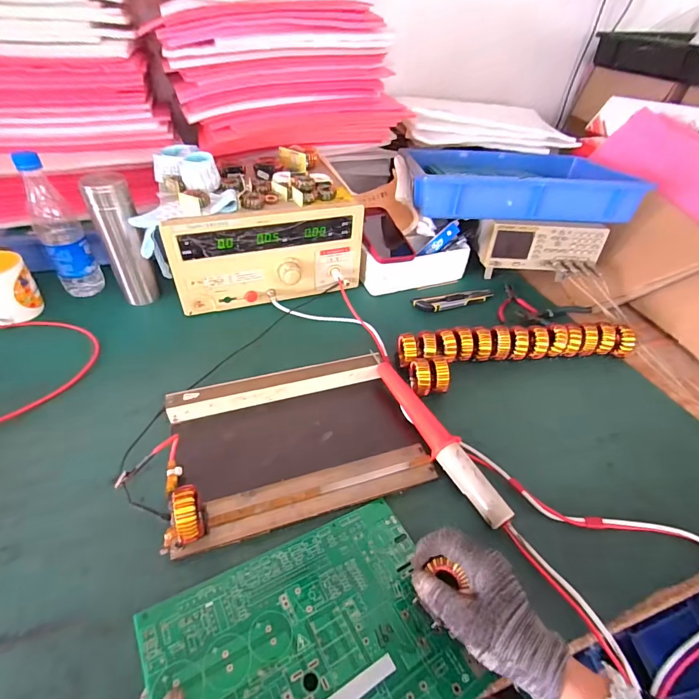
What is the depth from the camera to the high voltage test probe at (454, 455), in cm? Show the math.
Opposite edges: (380, 362), (502, 525)
True span parallel to the image plane ≈ 25.4 cm
Span in the image = √((502 - 380)² + (525 - 362)²) = 204 px
Focal length ≈ 390 px
Depth = focal length · true span / span in the image = 390 · 25.4 / 204 = 48.6 cm
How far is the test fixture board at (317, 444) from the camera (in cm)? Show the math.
Opposite edges: (168, 555), (437, 475)
True span parallel to the image plane ≈ 35.1 cm
Span in the image = √((437 - 168)² + (555 - 475)²) = 281 px
Depth = focal length · true span / span in the image = 390 · 35.1 / 281 = 48.7 cm
